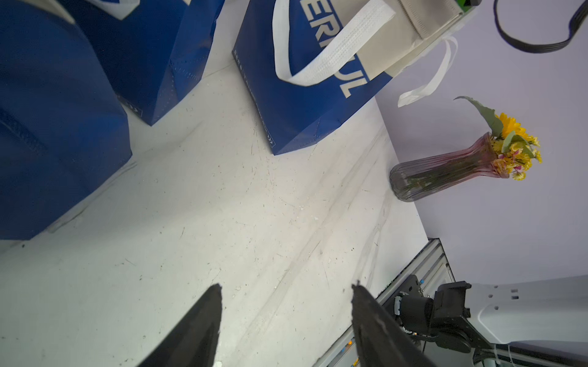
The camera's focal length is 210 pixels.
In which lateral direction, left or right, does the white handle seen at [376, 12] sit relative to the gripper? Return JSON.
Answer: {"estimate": "right"}
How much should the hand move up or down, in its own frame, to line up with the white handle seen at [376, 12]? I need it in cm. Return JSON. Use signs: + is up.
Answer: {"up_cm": 13.5}
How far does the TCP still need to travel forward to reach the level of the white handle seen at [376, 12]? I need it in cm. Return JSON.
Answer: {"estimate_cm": 18.6}
